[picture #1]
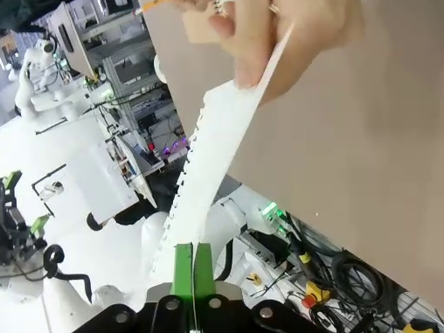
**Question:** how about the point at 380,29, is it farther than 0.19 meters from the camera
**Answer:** yes

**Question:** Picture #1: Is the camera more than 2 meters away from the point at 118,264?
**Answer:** yes

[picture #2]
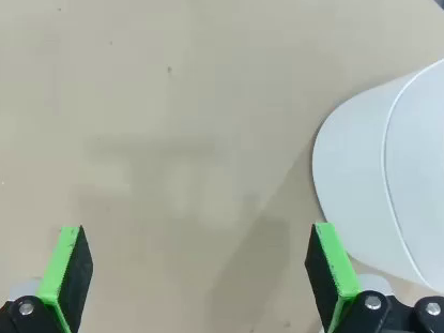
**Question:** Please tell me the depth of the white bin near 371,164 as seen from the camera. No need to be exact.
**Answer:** 0.2 meters

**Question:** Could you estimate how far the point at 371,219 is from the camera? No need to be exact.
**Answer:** 0.2 meters

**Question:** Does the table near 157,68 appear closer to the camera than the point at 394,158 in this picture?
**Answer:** no

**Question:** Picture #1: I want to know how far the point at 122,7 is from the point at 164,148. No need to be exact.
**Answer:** 1.4 meters

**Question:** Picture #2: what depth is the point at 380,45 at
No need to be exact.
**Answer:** 0.3 meters

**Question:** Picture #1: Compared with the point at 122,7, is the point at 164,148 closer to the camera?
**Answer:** no

